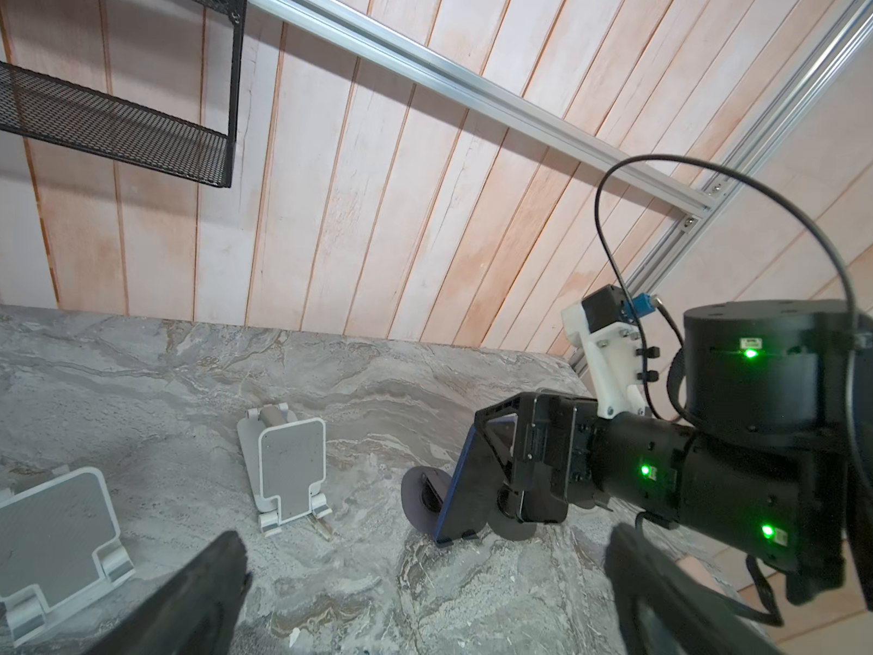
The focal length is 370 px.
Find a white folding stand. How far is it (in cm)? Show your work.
Pixel: (281, 442)
Edge pixels: (275, 405), (302, 516)
Apparent size = √((302 − 275)² + (516 − 405)²) = 114 px
True size ≈ 11.8 cm
Distance = focal length × true size ÷ apparent size = 370 × 11.8 ÷ 114 = 38.3 cm
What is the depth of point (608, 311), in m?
0.275
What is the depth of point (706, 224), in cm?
66.1
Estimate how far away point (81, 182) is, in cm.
38.1
